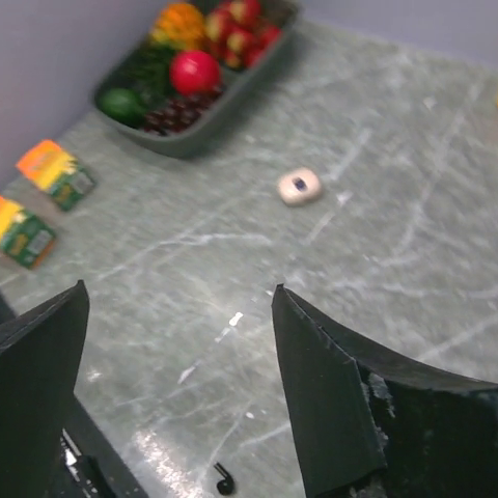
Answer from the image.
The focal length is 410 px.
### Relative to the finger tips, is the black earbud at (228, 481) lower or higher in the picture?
lower

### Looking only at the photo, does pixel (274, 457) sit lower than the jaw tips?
yes

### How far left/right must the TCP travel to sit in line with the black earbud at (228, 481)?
4.1 cm right

